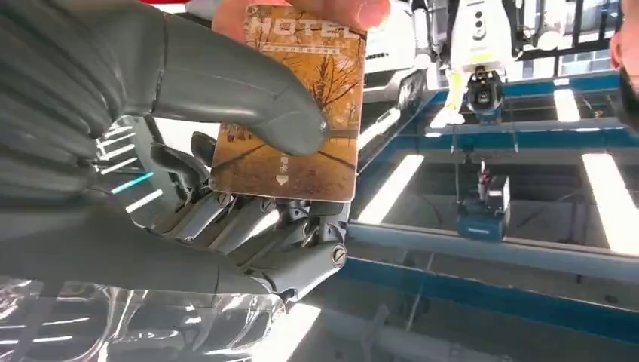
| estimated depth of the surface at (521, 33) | 1.60 m |
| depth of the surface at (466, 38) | 1.66 m |
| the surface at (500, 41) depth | 1.59 m |
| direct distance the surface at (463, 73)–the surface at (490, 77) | 0.16 m |
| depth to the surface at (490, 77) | 1.80 m |
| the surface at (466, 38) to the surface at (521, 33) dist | 0.25 m |
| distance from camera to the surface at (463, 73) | 1.78 m |
